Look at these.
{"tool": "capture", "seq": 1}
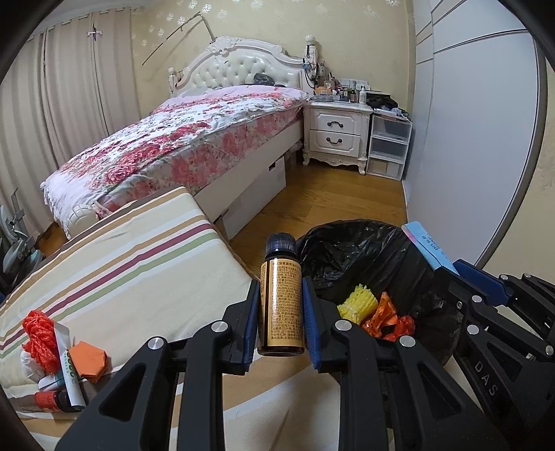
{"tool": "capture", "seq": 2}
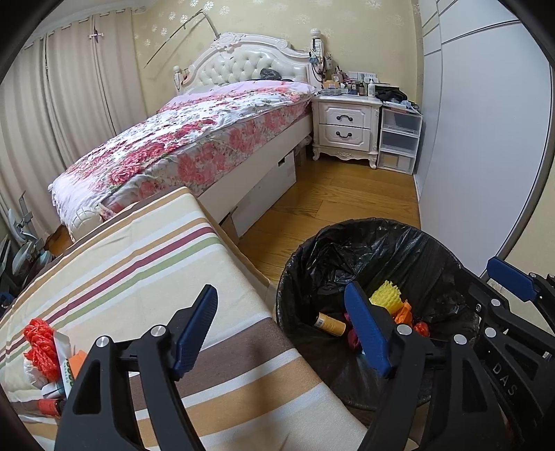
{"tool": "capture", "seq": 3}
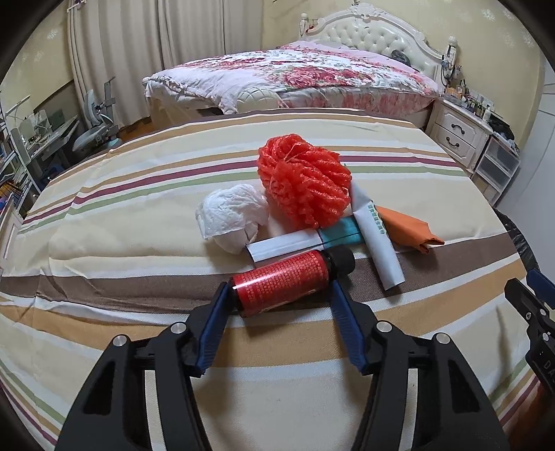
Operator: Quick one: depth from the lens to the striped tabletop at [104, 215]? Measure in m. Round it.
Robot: 0.17
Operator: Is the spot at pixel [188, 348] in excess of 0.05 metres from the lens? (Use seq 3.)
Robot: yes
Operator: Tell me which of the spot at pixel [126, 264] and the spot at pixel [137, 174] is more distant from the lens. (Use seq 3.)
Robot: spot at pixel [137, 174]
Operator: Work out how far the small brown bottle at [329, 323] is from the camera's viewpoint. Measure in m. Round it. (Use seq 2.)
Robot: 0.28
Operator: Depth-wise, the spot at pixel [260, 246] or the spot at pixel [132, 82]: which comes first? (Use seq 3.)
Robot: spot at pixel [260, 246]
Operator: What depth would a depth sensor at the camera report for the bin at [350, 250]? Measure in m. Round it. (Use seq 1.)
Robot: 0.34
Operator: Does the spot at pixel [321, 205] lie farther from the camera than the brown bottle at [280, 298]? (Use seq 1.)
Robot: yes
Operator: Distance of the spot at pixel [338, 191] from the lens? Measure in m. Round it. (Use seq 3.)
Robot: 0.13
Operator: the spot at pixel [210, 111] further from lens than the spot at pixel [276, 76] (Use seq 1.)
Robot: no
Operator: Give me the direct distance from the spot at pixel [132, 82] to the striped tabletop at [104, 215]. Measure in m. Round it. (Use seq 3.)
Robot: 2.65
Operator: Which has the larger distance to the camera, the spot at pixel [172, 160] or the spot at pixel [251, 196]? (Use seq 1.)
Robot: spot at pixel [251, 196]
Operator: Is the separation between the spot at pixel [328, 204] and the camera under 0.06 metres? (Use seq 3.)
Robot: no
